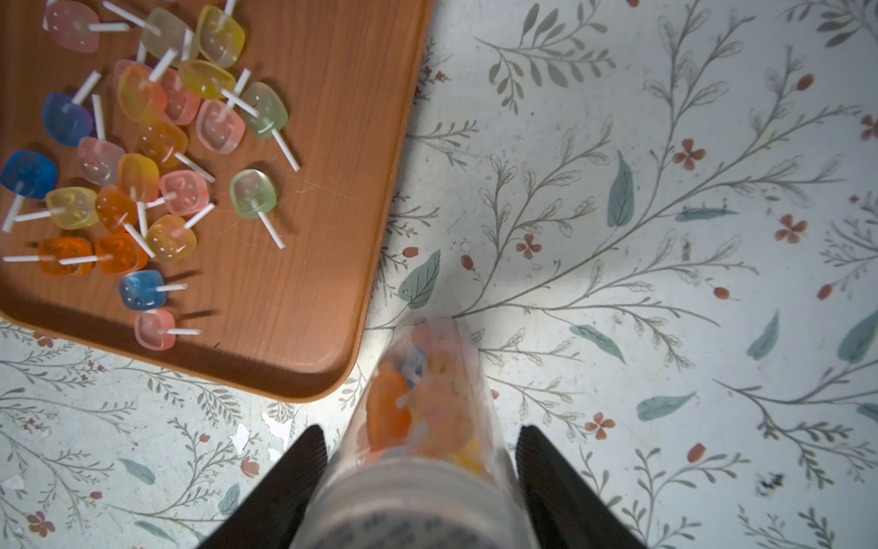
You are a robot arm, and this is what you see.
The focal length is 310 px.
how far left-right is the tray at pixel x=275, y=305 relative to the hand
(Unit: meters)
Left 0.085 meters
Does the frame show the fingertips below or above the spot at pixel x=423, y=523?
Above
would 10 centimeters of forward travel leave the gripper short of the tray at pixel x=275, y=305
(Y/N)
N
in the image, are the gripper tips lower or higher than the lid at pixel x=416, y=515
Higher
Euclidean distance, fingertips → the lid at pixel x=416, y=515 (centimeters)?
4.2 centimeters
